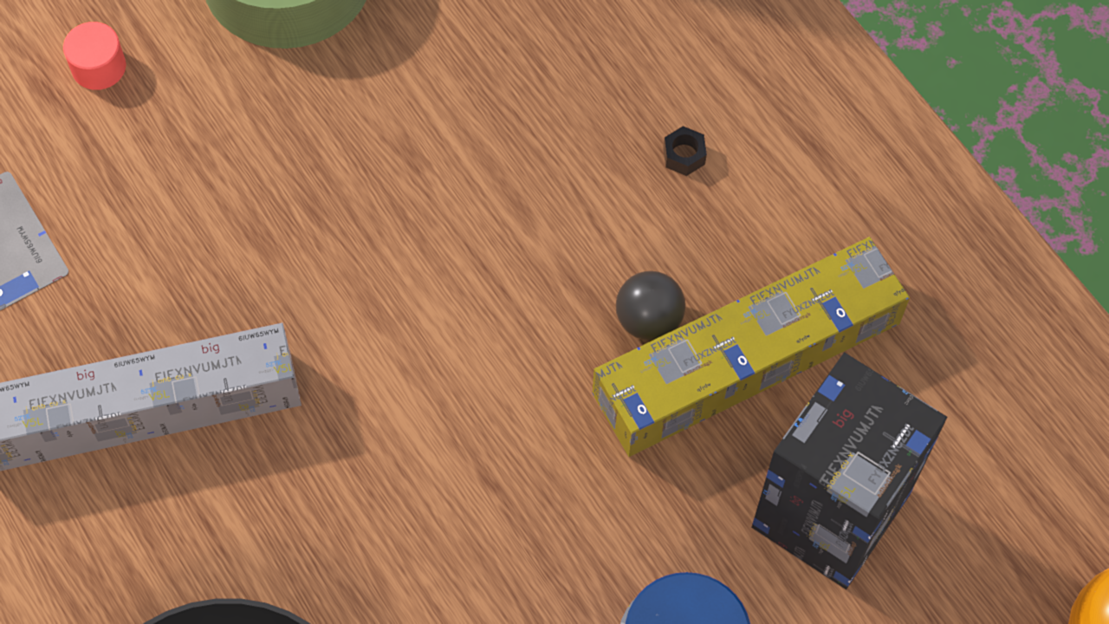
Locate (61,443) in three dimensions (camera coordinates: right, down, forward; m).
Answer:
(-0.291, 0.078, 1.237)

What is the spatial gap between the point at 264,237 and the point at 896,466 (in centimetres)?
43.5

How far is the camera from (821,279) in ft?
4.16

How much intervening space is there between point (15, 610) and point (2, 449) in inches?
3.70

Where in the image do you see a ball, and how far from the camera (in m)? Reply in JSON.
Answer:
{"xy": [650, 305], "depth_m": 1.258}

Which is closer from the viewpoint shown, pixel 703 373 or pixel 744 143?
pixel 703 373

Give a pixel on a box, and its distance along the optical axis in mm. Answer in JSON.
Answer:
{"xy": [846, 470], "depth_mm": 1124}

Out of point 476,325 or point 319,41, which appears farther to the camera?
point 319,41

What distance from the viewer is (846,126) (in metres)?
1.36

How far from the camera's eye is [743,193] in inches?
52.65

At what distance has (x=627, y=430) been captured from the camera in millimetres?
1231

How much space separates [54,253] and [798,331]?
18.34 inches

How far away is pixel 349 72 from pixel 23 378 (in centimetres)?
30.0

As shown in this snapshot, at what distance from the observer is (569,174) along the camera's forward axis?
4.402ft

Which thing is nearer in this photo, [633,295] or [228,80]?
[633,295]

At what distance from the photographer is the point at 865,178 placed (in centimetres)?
134.3

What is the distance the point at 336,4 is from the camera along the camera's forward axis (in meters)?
1.36

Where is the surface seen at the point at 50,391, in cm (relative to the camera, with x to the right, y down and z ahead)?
(-29.5, 4.6, 122.6)

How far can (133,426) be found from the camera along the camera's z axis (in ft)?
4.07
